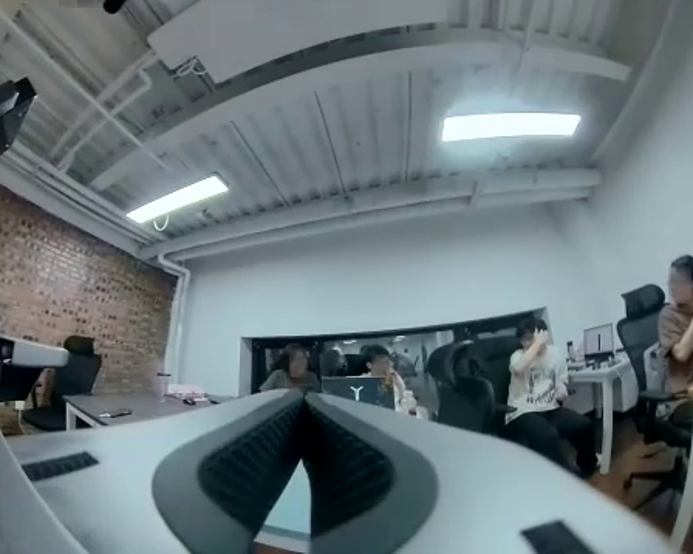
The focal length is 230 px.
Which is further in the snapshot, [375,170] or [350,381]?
[375,170]

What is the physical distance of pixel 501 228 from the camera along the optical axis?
8.126 ft

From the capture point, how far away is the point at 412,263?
2543 millimetres

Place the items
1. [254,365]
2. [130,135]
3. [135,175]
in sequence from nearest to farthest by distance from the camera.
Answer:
[130,135] < [135,175] < [254,365]

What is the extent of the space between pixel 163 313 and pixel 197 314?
0.525 metres

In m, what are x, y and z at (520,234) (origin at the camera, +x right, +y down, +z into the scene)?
(2.001, -0.459, 2.416)

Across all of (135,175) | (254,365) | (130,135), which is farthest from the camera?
(254,365)

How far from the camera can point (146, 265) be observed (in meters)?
2.370

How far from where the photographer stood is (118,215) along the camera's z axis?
1.669 metres

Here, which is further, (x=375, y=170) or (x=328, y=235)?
(x=328, y=235)

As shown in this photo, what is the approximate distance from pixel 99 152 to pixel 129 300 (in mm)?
1737

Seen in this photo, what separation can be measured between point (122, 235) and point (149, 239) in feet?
1.074

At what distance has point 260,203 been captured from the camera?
255.0cm

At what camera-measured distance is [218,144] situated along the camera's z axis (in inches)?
66.05

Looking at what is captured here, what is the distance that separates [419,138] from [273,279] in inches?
86.30

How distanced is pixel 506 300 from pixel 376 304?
1.374 metres

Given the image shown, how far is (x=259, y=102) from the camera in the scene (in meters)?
1.176

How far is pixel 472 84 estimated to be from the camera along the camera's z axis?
1.446m

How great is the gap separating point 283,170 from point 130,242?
2.088 meters

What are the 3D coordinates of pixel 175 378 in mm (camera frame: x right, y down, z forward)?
(-2021, 1275, 2244)

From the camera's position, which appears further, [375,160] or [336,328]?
[336,328]

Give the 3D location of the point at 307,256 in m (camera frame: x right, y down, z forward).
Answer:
(-0.469, -0.251, 2.755)

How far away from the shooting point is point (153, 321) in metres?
2.392
